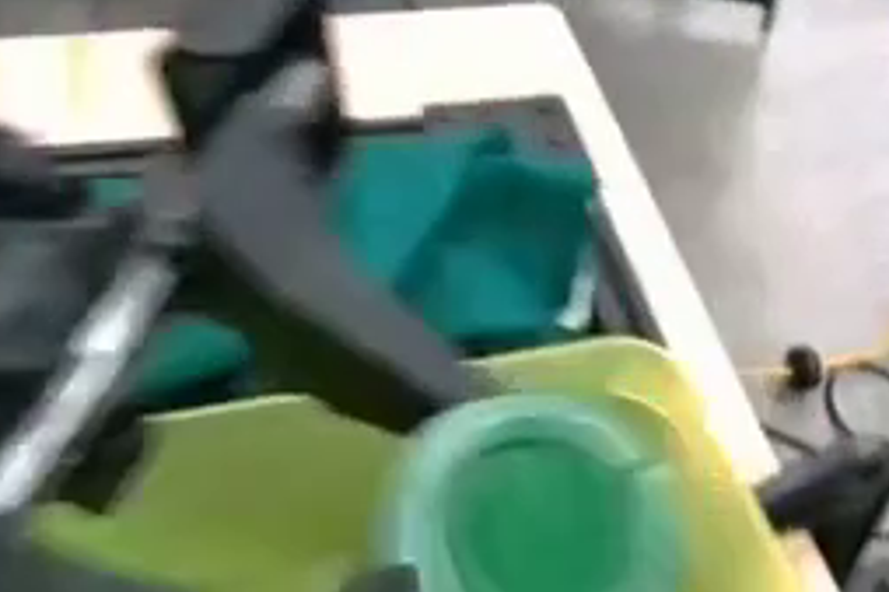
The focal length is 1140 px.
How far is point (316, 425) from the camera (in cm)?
30.1
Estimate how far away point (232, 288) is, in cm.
19.9
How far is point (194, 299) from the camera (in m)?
0.211
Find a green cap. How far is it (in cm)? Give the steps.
Pixel: (530, 537)
Endpoints: (376, 542), (680, 542)
Span in pixels = 680 - 376 = 304 px
Real span ≈ 4.6 cm
Depth = focal length × real span / span in pixels = 1140 × 4.6 / 304 = 17.2 cm
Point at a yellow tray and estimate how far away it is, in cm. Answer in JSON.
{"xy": [239, 537], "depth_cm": 31.9}
